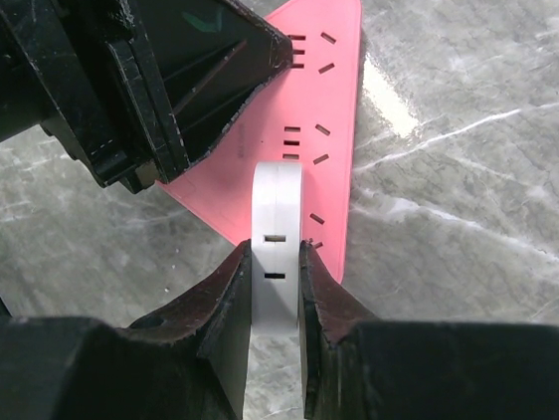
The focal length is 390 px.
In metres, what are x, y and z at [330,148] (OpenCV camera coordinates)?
(0.024, -0.029, 0.183)

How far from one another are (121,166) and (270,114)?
87 mm

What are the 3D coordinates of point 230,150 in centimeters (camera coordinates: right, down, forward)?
(-2.4, -2.9, 18.9)

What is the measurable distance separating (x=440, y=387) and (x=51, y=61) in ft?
0.338

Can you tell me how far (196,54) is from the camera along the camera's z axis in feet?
0.434

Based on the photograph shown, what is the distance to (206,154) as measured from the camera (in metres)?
0.141

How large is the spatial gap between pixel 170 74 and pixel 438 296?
0.169 meters

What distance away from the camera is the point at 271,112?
0.185m

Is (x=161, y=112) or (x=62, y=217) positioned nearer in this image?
(x=161, y=112)

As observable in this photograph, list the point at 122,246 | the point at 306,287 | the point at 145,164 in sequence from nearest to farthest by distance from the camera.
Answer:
the point at 306,287 < the point at 145,164 < the point at 122,246

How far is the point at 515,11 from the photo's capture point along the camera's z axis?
7.23 inches

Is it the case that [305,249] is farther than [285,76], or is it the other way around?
[285,76]

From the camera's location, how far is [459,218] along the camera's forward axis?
0.199m

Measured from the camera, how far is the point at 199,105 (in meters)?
0.142

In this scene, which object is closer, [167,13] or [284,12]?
[167,13]

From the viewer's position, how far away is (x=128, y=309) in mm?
255

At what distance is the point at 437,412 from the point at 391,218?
0.607ft

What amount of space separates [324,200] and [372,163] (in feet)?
0.134

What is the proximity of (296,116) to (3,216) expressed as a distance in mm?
226

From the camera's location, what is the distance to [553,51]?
0.181 meters

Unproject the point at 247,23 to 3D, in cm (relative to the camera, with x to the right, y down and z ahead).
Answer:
(-1.2, -6.9, 14.3)

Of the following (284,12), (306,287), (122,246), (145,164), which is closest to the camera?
(306,287)

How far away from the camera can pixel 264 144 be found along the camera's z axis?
0.612ft
